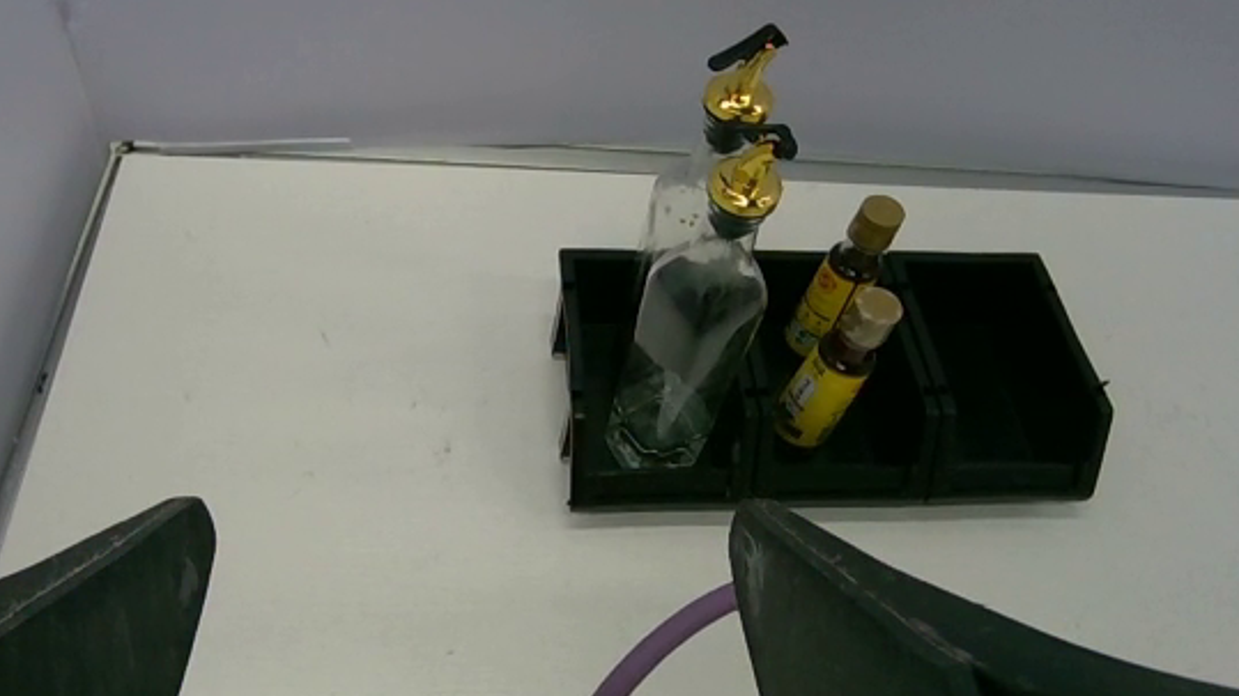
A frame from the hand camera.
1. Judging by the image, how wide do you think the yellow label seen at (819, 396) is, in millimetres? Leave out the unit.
40
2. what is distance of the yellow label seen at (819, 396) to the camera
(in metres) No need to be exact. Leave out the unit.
0.59
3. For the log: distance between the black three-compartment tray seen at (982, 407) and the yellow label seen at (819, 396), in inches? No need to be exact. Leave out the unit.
7
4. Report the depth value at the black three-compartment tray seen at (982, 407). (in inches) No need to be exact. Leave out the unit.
27
